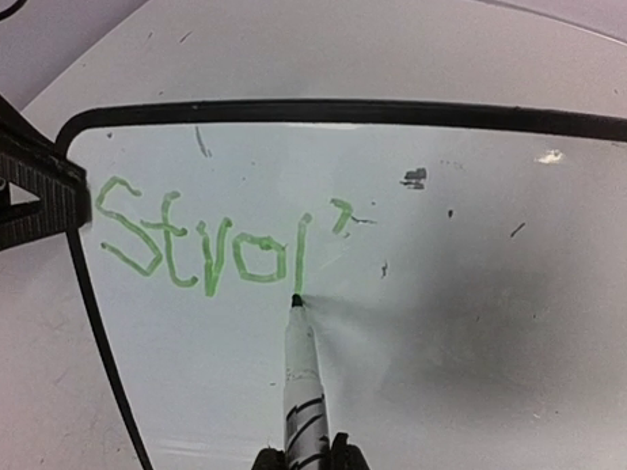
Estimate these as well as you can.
Question: To put the green writing at (266,243) where the white whiteboard at (525,299) is, should it go right or left in the photo?
Answer: Right.

Question: Is the green writing at (266,243) narrow enough for gripper fingers that max out at 1.1 inches? Reply YES or NO.
Answer: YES.

